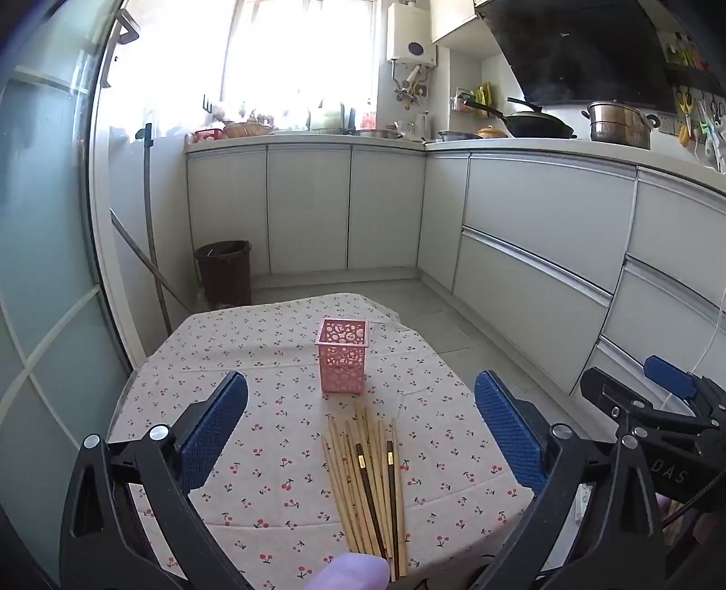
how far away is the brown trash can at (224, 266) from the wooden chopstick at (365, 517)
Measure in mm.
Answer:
1018 millimeters.
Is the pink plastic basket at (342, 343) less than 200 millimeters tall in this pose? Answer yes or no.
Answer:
Yes.
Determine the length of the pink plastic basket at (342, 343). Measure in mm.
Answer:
122 millimeters.
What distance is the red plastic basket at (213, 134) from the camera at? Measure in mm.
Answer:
1069 millimeters.
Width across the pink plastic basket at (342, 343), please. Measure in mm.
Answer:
69 millimeters.
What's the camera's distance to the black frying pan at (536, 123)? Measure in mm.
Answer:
804 millimeters.
